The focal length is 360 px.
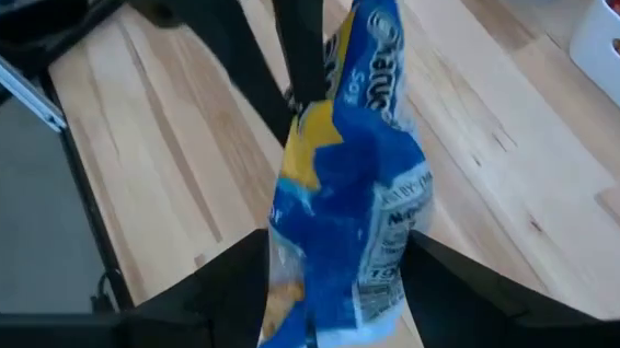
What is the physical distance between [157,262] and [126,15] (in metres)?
0.351

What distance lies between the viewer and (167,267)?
0.411 metres

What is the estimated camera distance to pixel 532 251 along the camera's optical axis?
315 millimetres

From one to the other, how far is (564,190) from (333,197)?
312 millimetres

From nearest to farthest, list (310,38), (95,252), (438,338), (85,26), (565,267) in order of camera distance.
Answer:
(438,338) → (310,38) → (565,267) → (95,252) → (85,26)

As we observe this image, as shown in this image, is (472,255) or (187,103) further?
(187,103)

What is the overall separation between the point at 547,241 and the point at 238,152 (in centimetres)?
32.1

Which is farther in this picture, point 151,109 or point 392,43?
point 151,109

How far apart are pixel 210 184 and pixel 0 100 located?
41.8cm

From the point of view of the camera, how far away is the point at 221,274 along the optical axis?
74 mm

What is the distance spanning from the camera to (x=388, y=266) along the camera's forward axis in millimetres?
98

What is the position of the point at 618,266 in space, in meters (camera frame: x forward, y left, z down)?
(0.296, -0.258, 0.077)

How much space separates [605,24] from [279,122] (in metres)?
0.302

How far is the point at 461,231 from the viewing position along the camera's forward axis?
0.334 metres

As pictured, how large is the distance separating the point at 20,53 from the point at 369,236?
62.9 cm

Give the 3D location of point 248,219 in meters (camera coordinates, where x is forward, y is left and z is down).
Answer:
(0.393, 0.069, 0.051)

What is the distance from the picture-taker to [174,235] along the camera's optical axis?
1.362ft

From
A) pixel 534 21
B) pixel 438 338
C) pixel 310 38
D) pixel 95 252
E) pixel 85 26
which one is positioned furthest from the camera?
pixel 85 26

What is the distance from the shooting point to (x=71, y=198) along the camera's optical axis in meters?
0.470

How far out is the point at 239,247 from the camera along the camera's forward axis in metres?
0.090

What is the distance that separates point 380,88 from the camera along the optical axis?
0.119 meters

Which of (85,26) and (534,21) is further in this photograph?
(85,26)

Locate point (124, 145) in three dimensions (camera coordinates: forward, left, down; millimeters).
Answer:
(459, 244, -38)
